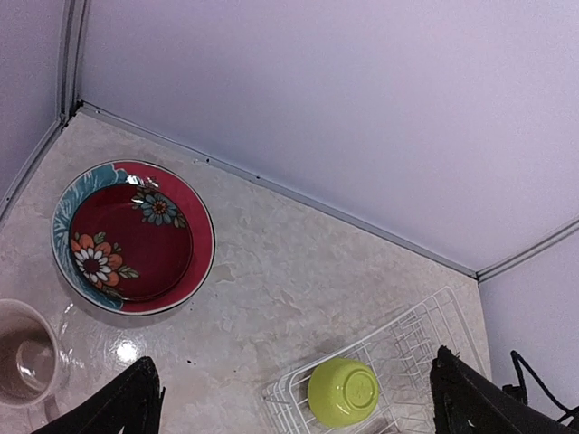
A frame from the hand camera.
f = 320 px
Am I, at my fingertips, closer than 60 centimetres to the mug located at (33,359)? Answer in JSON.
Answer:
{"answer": true}
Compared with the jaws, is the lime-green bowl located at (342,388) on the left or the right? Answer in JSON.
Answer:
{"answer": "right"}
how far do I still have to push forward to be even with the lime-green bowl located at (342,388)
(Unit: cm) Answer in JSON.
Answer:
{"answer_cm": 18.0}
